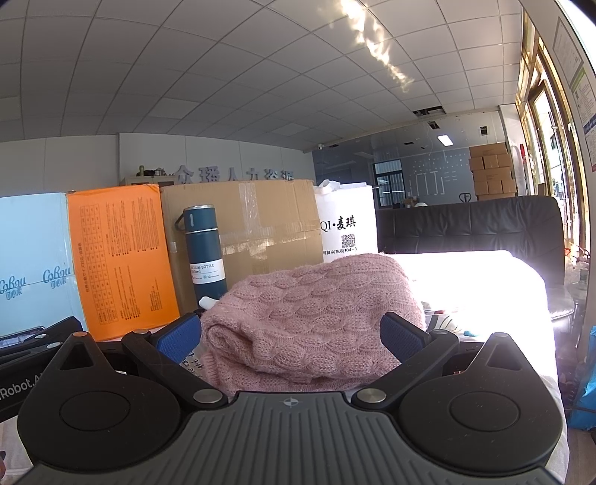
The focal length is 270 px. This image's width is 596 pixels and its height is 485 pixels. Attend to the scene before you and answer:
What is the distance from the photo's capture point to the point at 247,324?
226 millimetres

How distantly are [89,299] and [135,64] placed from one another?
2559 millimetres

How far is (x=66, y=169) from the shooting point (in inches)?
108.28

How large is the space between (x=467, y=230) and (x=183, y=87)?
3.04 m

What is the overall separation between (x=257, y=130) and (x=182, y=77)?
6.874 feet

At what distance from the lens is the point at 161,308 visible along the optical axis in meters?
0.49

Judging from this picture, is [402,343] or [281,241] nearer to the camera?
[402,343]

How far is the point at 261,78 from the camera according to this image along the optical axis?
2.73 metres

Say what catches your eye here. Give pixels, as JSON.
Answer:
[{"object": "pink cable-knit sweater", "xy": [308, 316]}]

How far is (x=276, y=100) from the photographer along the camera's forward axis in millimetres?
3366

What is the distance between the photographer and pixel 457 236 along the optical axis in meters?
1.46

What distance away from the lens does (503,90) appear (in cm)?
264.7

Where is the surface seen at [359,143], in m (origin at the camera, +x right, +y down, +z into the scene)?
(1.510, -2.235, 5.555)

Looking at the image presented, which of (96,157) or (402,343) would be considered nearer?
(402,343)

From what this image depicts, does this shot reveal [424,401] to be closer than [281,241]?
Yes

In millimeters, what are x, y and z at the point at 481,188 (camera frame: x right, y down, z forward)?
(2580, -796, 3010)

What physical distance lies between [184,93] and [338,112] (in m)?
2.35

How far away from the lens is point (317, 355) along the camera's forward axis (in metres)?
0.20
